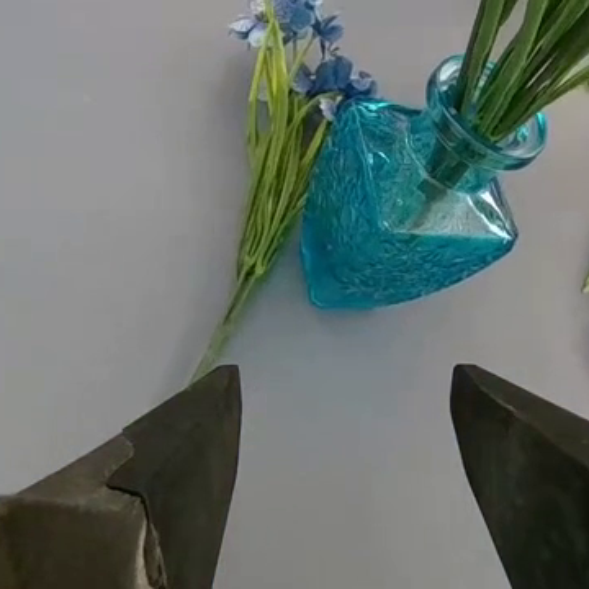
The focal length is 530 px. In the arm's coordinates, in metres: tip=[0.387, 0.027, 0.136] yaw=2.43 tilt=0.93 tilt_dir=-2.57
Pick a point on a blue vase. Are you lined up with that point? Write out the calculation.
Blue vase: pixel (408, 213)
Going straight down, the gripper lands at: (208, 500)
Gap right in the image ≈ 0.046 m
Gap up in the image ≈ 0.088 m
Image right, in the arm's axes = (cos(yaw), sin(yaw)) = (cos(2.43), sin(2.43)) = (-0.757, 0.653)
Image up, in the arm's axes = (-sin(yaw), cos(yaw)) = (-0.653, -0.757)
Move = gap right × image right + gap up × image up = 0.046 × (-0.757, 0.653) + 0.088 × (-0.653, -0.757) = (-0.092, -0.037) m
Target = tip + move = (0.387, 0.027) + (-0.092, -0.037) = (0.295, -0.010) m
Distance to move = √((-0.092)² + (-0.037)²) = 0.099 m
Lined up (within 0.02 m)? 0.099 ≥ 0.02, so no
